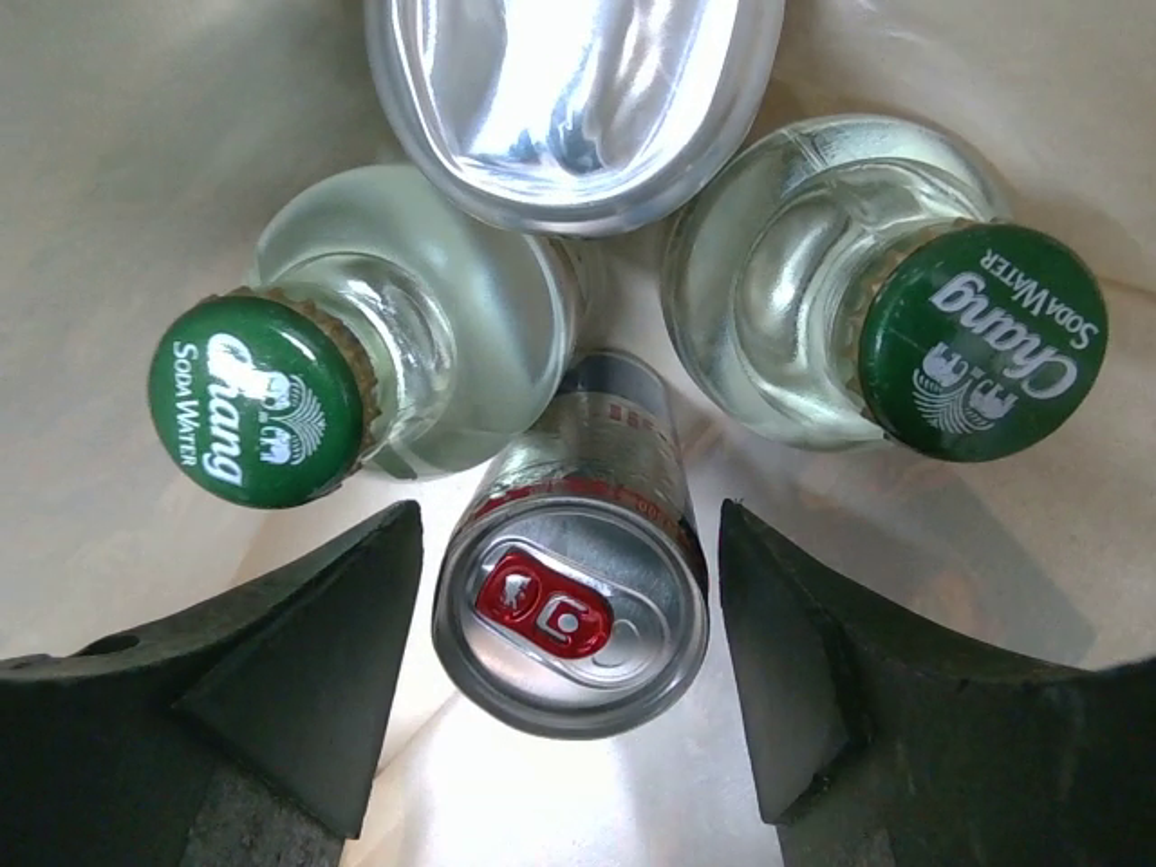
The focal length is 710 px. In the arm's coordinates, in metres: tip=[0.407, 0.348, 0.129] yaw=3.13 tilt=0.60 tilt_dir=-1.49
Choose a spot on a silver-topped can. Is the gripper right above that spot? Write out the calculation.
Silver-topped can: at (571, 586)
Spot straight below the gripper: (566, 518)
Offset right in the image ≈ 0.004 m
Offset up in the image ≈ -0.004 m
Image right, in the arm's axes = (cos(yaw), sin(yaw)) = (cos(3.13), sin(3.13)) = (-1.000, 0.012)
Image up, in the arm's axes = (-sin(yaw), cos(yaw)) = (-0.012, -1.000)
Move = offset right × image right + offset up × image up = 0.004 × (-1.000, 0.012) + (-0.004) × (-0.012, -1.000) = (-0.004, 0.004) m
New position = tip + move = (0.407, 0.348) + (-0.004, 0.004) = (0.403, 0.352) m
Distance to move = √((-0.004)² + 0.004²) = 0.006 m
Lined up (within 0.02 m)? 0.006 < 0.02, so yes
